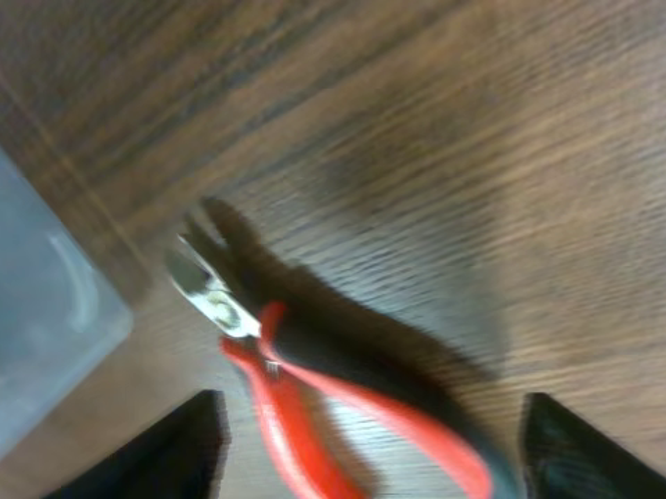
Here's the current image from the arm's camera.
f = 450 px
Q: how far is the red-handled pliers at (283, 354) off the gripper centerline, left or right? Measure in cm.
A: left: 2.1
